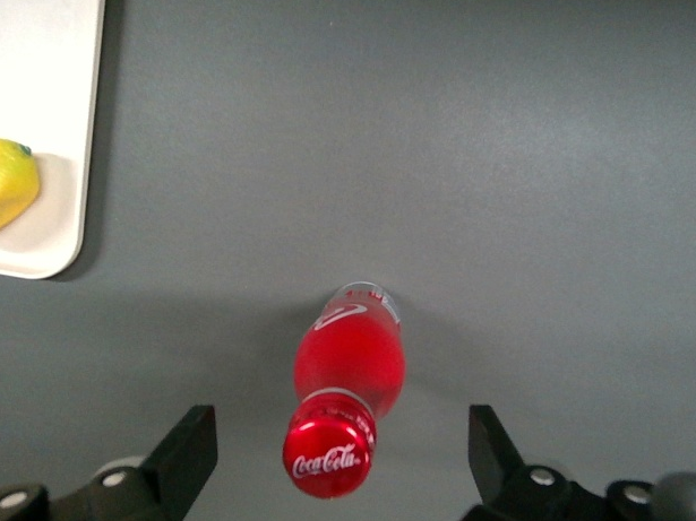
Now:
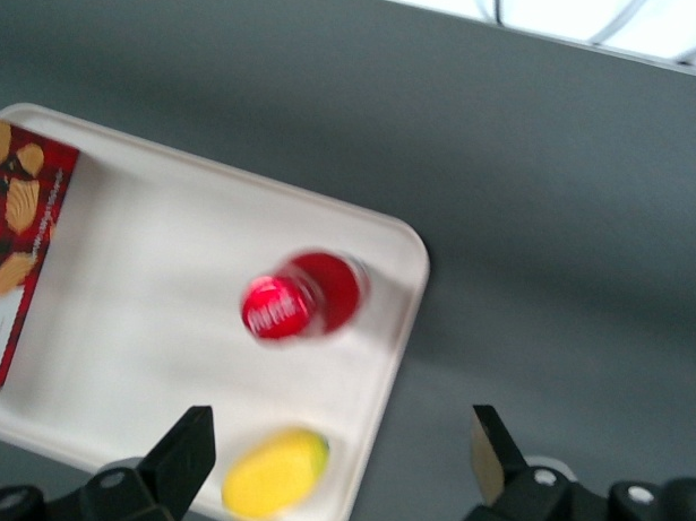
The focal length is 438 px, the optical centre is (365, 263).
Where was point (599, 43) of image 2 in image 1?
out of view
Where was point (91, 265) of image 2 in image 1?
out of view
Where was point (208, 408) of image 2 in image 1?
on the gripper
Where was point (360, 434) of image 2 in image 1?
[81, 148]
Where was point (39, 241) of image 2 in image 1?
out of view
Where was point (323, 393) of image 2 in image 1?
[29, 108]
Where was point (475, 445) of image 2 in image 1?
on the gripper
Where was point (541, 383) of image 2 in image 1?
[273, 53]
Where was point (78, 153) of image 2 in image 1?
out of view
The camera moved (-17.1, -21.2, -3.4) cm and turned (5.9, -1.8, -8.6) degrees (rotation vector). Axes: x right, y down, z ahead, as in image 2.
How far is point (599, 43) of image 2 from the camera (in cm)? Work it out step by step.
Match in image 1: out of view, so can't triangulate
Depth ≈ 34.6 cm
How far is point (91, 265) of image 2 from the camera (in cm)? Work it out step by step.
Match in image 1: out of view, so can't triangulate
Depth ≈ 36.5 cm
